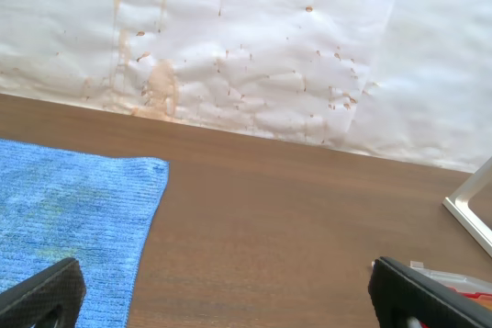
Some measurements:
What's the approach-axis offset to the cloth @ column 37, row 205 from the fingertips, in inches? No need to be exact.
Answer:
8 inches from the fingertips.
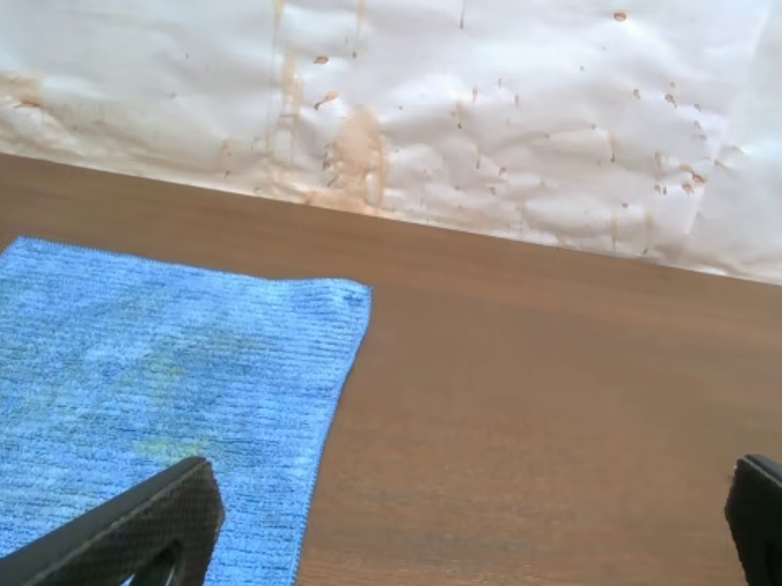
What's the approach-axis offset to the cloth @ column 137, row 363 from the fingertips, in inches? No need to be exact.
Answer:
8 inches from the fingertips.
